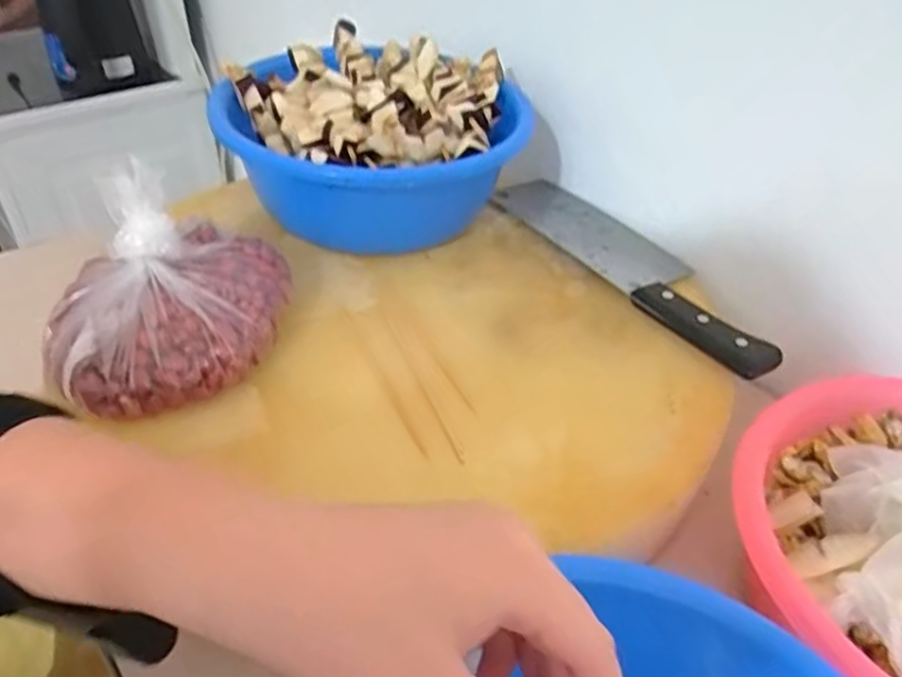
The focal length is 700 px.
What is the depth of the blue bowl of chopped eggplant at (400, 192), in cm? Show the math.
Edge pixels: (209, 126), (535, 123)
Real size across the line of sight ≈ 23.4 cm
Apparent size = √((535 − 209)² + (126 − 123)²) = 326 px
Depth = focal length × real size / apparent size = 700 × 23.4 / 326 = 50.2 cm
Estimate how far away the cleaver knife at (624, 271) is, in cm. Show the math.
Edge pixels: (519, 184), (777, 367)
Real size across the line of sight ≈ 22.4 cm
Apparent size = √((777 − 519)² + (367 − 184)²) = 316 px
Depth = focal length × real size / apparent size = 700 × 22.4 / 316 = 49.6 cm
